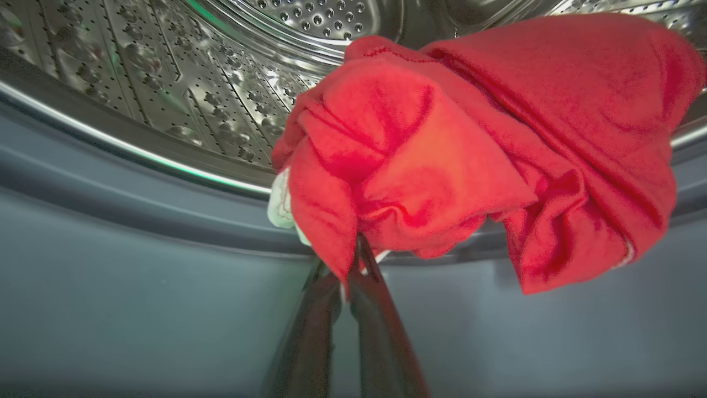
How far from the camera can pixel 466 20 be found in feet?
0.910

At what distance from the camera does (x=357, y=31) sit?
0.309 metres
